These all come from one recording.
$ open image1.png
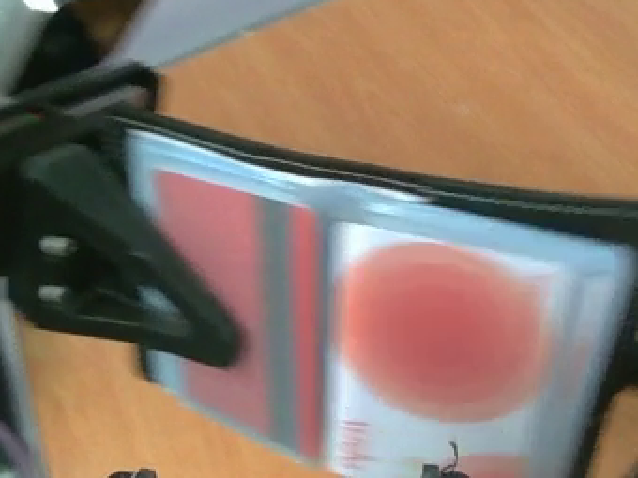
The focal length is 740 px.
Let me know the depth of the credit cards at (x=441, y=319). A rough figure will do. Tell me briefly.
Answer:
18 centimetres.
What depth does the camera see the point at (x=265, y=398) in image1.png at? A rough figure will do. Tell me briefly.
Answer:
22 centimetres, roughly.
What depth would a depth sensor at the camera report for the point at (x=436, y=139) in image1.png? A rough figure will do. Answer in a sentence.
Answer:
It's 60 centimetres away.
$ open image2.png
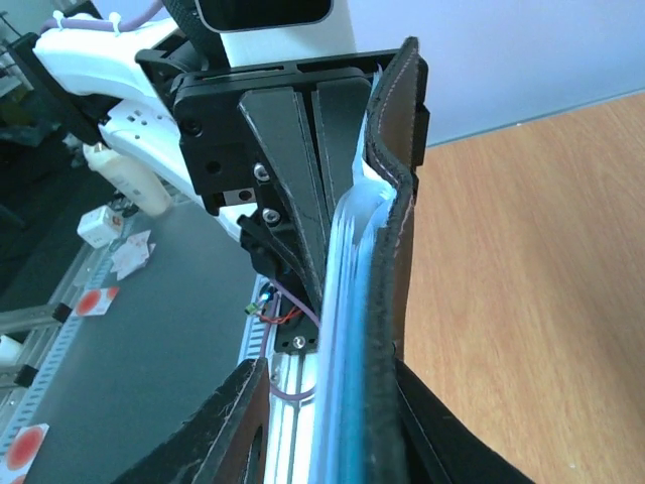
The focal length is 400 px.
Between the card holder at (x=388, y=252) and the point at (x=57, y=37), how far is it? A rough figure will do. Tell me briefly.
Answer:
Around 42 centimetres.
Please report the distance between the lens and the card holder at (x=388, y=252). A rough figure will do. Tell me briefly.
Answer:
Roughly 8 centimetres.
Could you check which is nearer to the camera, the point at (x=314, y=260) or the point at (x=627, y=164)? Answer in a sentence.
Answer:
The point at (x=314, y=260) is nearer the lens.
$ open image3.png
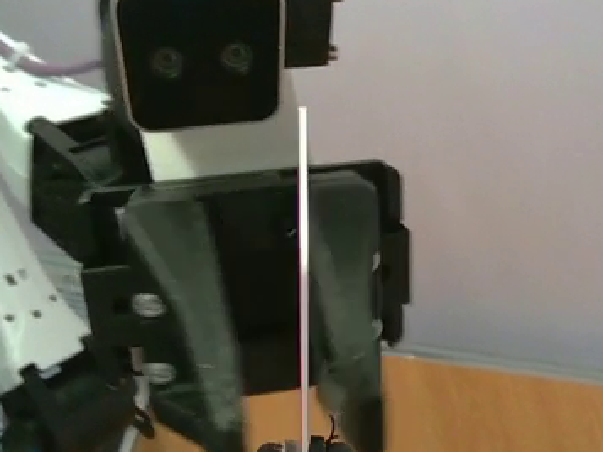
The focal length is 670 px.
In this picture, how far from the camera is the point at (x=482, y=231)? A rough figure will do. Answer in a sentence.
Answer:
The depth is 75 centimetres.
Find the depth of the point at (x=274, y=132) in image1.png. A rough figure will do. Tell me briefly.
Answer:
About 63 centimetres from the camera.
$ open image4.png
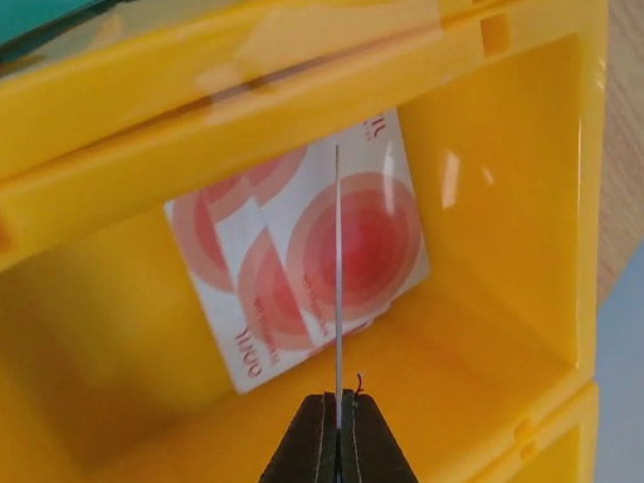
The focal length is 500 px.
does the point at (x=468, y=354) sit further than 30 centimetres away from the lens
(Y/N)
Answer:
N
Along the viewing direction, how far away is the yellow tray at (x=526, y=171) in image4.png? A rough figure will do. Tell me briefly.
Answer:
Somewhere near 13 centimetres.
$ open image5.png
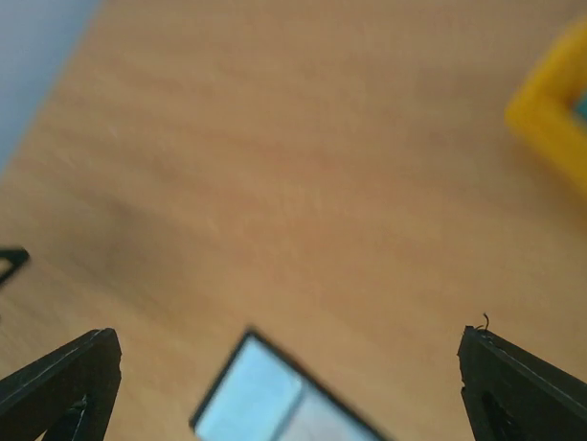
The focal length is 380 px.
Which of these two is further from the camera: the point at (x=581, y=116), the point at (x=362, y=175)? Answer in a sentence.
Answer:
It would be the point at (x=362, y=175).
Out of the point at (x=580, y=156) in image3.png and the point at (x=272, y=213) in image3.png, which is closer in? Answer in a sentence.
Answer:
The point at (x=272, y=213) in image3.png is nearer the lens.
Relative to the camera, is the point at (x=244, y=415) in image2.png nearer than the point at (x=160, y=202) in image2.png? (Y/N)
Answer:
Y
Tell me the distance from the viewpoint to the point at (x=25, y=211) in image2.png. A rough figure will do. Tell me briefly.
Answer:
Approximately 330 centimetres.
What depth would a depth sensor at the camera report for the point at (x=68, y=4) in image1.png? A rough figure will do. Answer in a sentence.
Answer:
I'd say 18 centimetres.
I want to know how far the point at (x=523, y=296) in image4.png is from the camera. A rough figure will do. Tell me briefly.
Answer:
15 centimetres or so.
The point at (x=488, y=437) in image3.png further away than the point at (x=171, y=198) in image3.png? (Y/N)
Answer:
Y
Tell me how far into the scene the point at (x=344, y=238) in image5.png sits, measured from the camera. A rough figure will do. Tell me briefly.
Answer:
About 34 centimetres.
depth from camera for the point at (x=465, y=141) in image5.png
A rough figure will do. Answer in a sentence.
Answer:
It's about 33 centimetres away.
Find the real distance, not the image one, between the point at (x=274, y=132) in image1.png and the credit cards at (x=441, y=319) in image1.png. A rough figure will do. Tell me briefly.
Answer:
Looks like 47 centimetres.
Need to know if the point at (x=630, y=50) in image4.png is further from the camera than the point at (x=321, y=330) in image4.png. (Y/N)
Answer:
Y
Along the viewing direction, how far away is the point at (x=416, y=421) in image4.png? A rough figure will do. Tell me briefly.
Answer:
Estimated at 15 centimetres.
